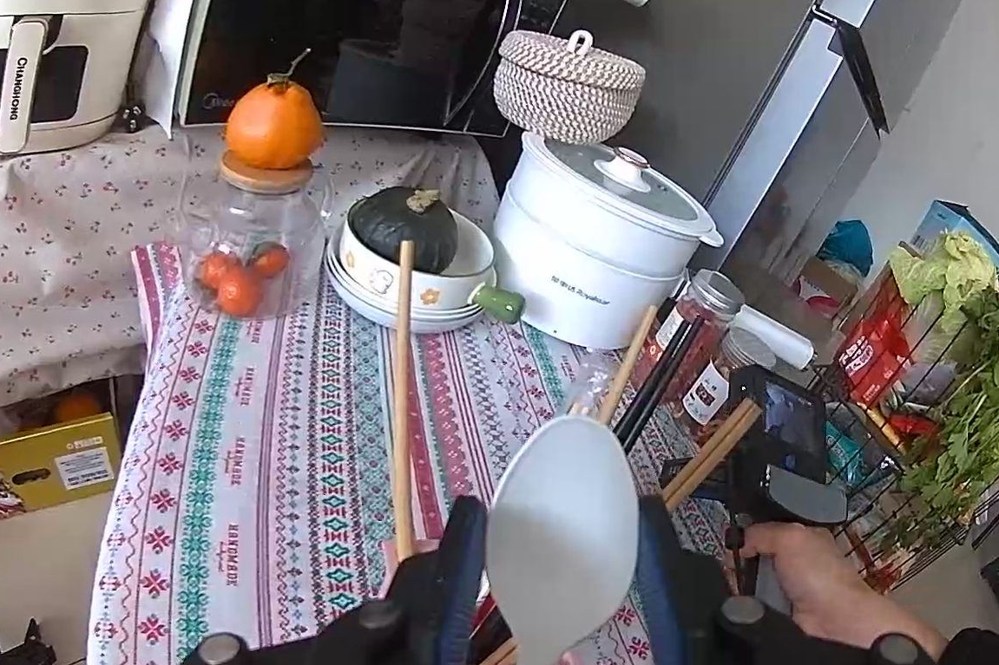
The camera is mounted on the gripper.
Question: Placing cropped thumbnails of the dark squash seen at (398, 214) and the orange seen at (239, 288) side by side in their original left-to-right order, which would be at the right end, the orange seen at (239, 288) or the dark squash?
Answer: the dark squash

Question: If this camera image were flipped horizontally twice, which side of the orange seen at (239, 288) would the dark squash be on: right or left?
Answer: right

